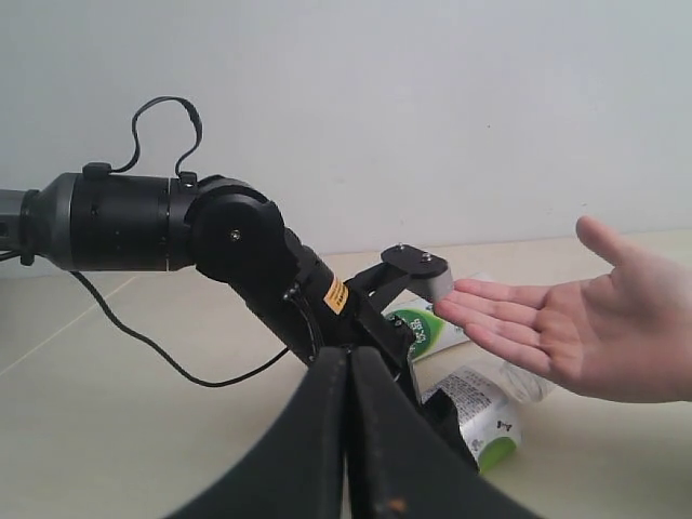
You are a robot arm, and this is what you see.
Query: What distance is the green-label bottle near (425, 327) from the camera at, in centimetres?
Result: Approx. 52.7 centimetres
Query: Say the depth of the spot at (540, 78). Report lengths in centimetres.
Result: Approx. 62.0 centimetres
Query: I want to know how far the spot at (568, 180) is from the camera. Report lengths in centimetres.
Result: Approx. 66.6 centimetres
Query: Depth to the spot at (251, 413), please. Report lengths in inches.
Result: Approx. 22.4 inches
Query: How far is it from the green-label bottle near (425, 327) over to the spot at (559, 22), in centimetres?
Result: Approx. 36.2 centimetres
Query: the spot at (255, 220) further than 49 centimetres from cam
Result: No
